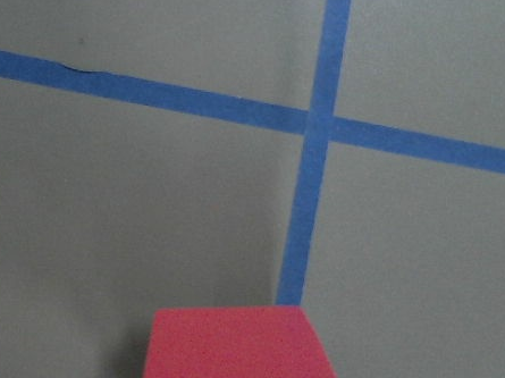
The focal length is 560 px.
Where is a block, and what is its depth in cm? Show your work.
Position in the image: (252, 363)
Edge pixels: (145, 364), (330, 364)
Size in pixels = 330 - 145 = 185 px
Physical size: about 5.2 cm
Distance from the camera = focal length * physical size / size in pixels = 560 * 5.2 / 185 = 15.7 cm
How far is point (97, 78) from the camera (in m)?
0.21
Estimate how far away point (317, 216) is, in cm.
21.9
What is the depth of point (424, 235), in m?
0.22
